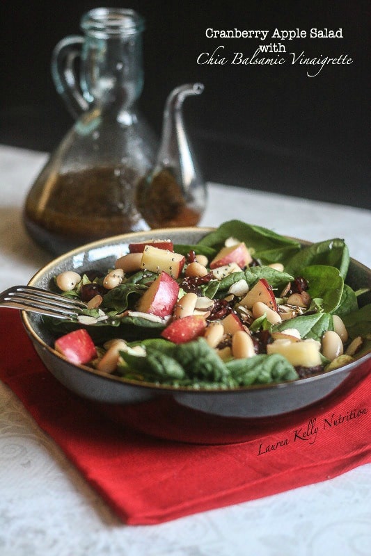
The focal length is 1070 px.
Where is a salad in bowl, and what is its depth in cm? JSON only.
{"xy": [216, 312], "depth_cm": 63.7}
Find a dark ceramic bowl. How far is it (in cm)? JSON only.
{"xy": [172, 400], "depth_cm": 54.3}
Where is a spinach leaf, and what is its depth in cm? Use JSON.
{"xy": [179, 364], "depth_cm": 55.8}
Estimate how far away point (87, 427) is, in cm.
60.5
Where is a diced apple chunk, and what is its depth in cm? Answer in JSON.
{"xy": [297, 352], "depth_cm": 58.1}
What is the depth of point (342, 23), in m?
0.947
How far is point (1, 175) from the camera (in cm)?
109.0
